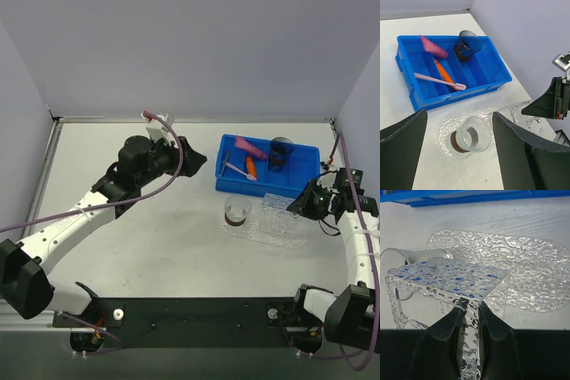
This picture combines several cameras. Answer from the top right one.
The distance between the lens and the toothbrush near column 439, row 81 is 16.8 in.
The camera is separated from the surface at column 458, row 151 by 15.3 in.
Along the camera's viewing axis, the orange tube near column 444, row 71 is 19.0 in out.
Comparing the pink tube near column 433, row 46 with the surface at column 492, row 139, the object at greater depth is the surface at column 492, row 139.
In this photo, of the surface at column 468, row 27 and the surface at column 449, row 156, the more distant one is the surface at column 468, row 27.
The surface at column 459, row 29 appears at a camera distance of 26.1 in.
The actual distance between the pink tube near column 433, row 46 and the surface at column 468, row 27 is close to 12.8 in.
